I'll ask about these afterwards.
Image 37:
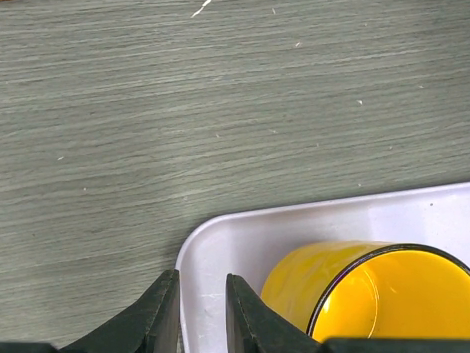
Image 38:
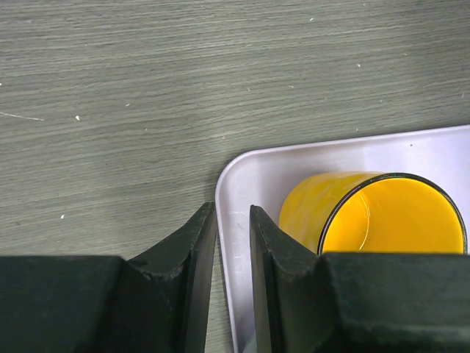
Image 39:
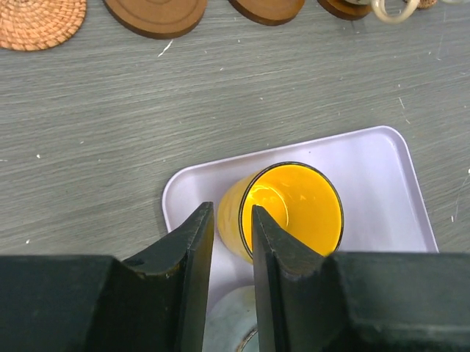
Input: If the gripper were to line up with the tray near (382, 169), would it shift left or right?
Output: right
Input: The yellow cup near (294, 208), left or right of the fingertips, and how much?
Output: right: 6.1 cm
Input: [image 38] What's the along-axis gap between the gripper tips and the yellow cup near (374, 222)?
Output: 3.4 cm
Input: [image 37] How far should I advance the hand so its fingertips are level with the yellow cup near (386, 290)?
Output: 3.9 cm
